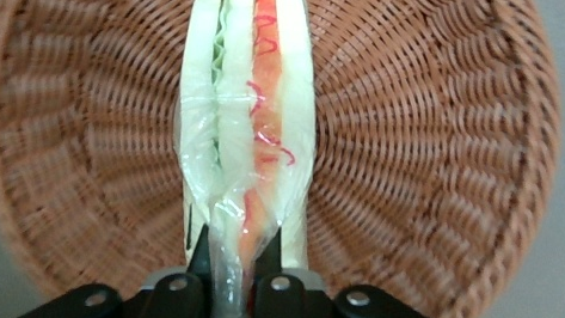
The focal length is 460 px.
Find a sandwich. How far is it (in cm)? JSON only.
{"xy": [249, 117], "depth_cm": 16.0}
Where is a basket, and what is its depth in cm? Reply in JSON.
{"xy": [430, 46], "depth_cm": 26.0}
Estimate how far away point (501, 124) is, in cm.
23.7
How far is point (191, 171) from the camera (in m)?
0.152
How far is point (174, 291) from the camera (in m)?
0.114
